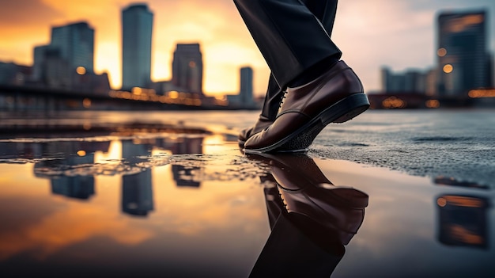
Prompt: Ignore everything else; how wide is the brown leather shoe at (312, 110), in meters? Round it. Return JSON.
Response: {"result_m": 0.09}

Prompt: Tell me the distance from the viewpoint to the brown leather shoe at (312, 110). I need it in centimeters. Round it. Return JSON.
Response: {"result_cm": 93}

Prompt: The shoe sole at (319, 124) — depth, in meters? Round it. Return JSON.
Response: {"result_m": 0.96}

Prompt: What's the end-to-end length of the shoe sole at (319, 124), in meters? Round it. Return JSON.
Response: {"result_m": 0.27}

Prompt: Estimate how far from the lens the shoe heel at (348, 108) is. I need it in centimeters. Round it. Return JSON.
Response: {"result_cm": 91}

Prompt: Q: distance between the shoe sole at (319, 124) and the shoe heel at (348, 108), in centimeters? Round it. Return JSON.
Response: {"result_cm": 8}

